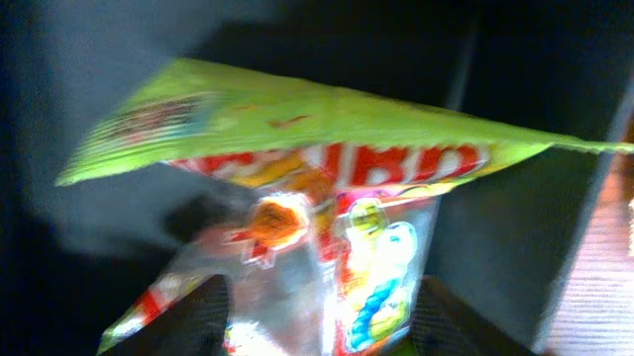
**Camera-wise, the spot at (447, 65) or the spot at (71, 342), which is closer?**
That's the spot at (447, 65).

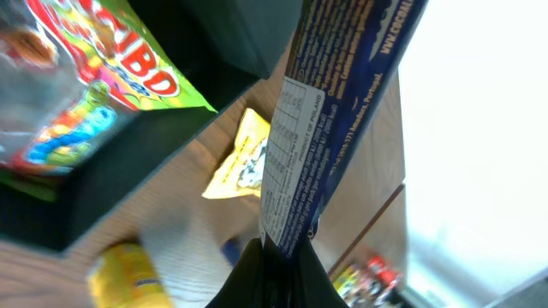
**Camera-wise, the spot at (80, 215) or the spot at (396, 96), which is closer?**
That's the spot at (80, 215).

